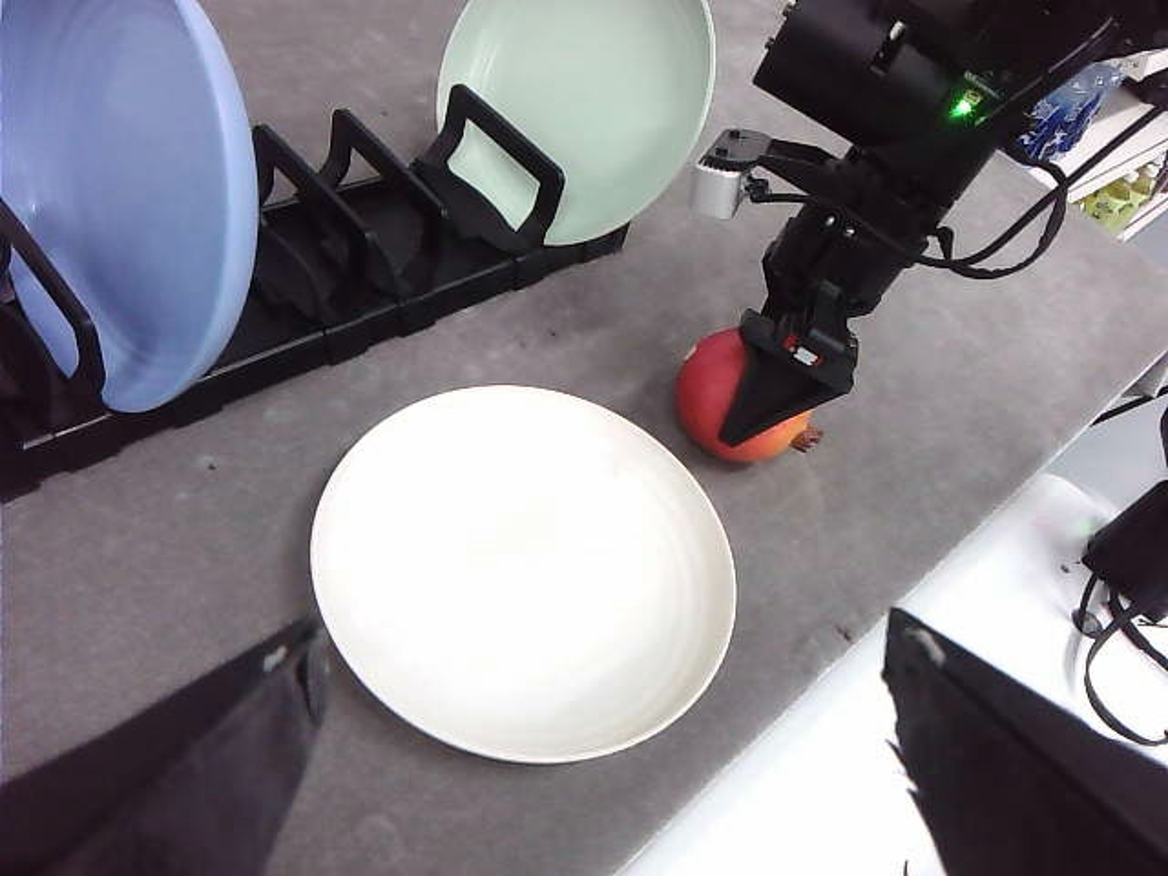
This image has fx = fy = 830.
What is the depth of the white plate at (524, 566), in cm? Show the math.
Physical span ≈ 20.3 cm
Opposite edges: (312, 574), (732, 574)
Span in the image = 732 - 312 = 420 px
Depth = focal length × physical span / span in the image = 830 × 20.3 / 420 = 40.1 cm
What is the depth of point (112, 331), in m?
0.414
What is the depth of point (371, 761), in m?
0.344
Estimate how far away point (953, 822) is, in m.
0.104
